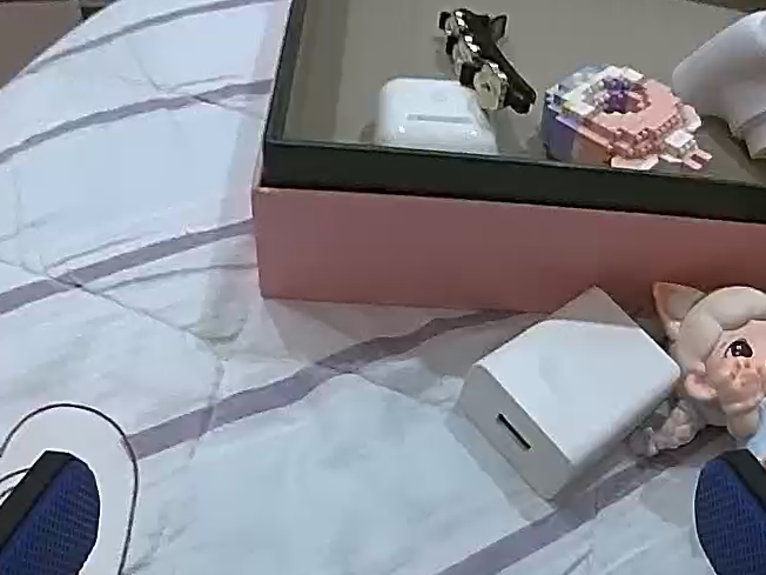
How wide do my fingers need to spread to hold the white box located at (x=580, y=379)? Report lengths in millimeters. 38
